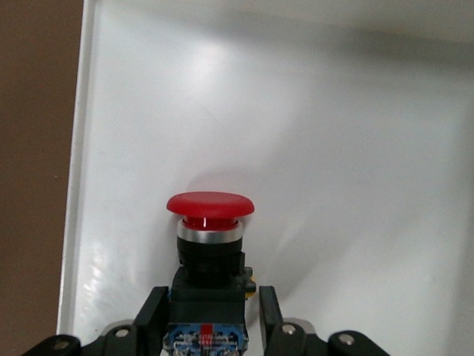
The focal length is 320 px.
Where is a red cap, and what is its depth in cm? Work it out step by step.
Position in the image: (208, 209)
Edges: (171, 211), (253, 211)
Span in the image = 253 − 171 = 82 px
True span ≈ 3.5 cm
Depth = focal length × true span ÷ span in the image = 320 × 3.5 ÷ 82 = 13.7 cm
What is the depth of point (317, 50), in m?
0.161
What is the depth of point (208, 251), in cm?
13.4
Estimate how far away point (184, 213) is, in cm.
13.4
